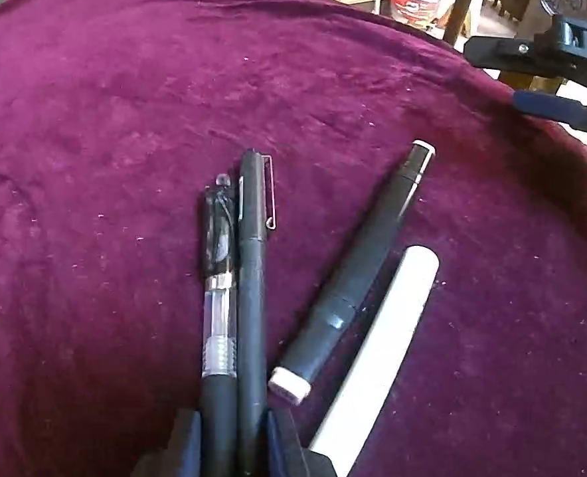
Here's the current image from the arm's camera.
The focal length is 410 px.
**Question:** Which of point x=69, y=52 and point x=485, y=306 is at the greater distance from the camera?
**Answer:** point x=69, y=52

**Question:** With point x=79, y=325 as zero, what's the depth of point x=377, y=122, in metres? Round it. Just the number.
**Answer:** 0.10

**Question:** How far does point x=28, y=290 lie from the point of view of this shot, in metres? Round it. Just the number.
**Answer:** 0.14

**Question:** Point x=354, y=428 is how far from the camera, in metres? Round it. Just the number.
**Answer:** 0.11

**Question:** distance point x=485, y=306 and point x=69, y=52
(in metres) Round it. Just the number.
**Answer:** 0.34

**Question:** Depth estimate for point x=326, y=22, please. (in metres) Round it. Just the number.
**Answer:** 0.32

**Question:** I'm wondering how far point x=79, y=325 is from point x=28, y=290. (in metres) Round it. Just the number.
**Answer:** 0.03

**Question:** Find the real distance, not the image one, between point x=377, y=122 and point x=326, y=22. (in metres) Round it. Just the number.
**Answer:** 0.14

